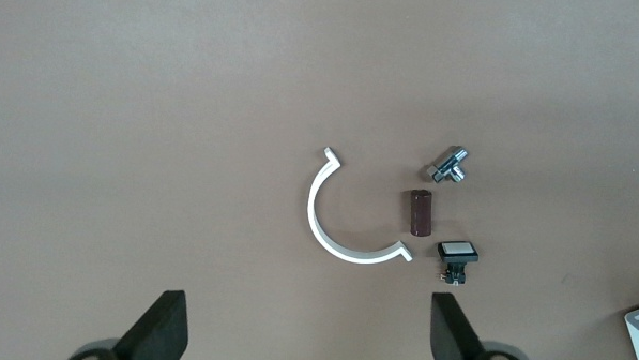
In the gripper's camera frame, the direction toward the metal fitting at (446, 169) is up.
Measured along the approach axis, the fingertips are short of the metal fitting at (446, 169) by 41 centimeters.
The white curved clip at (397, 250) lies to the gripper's right.
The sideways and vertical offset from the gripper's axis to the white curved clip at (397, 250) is 10 centimeters to the right and 11 centimeters down.
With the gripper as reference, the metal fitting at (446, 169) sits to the right.
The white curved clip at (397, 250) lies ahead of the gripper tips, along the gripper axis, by 42 centimeters.
